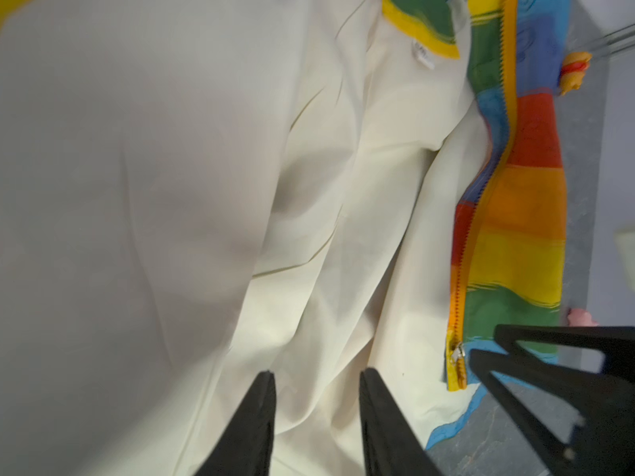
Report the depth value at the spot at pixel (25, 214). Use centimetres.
7.2 cm.
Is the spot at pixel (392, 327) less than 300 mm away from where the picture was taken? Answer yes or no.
Yes.
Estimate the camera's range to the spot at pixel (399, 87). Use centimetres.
17.4 cm.
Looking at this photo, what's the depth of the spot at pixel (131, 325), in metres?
0.093 m.
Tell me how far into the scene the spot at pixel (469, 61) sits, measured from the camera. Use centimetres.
21.7 cm.
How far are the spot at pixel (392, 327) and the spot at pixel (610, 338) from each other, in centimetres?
11.0 cm.
